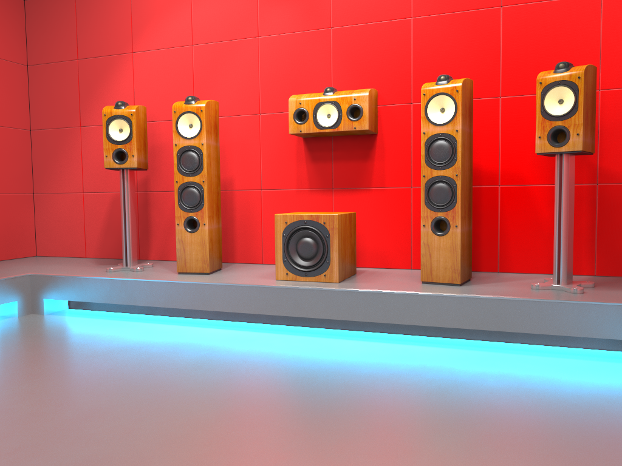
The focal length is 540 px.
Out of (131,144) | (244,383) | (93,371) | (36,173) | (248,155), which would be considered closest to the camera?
(244,383)

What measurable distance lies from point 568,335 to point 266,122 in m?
2.21

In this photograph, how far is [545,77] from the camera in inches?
97.8

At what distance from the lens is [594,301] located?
224 centimetres

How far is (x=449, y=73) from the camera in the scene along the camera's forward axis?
3130 millimetres

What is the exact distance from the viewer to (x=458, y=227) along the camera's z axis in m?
2.64

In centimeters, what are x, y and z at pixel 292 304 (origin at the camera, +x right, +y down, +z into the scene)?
(-9, 36, 271)

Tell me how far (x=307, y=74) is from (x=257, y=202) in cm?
89

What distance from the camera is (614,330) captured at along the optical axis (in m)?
2.22

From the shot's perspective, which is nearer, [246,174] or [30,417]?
[30,417]

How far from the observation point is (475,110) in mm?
3094

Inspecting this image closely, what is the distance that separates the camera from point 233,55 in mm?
3598

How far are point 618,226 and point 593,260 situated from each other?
0.22 meters

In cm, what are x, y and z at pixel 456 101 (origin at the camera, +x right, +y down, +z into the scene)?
(71, -64, 261)

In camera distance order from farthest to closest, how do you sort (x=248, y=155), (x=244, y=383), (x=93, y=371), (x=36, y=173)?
(x=36, y=173)
(x=248, y=155)
(x=93, y=371)
(x=244, y=383)

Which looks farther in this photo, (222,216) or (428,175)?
(222,216)

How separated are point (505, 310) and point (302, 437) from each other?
1.20m

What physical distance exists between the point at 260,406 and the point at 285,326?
111cm

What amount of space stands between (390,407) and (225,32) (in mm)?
2777

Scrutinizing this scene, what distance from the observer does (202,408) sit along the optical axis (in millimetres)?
1805

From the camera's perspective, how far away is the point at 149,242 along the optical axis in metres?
3.93

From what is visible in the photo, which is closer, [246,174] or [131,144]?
[131,144]

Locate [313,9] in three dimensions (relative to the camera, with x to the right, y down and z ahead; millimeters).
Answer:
(17, -1407, 3385)
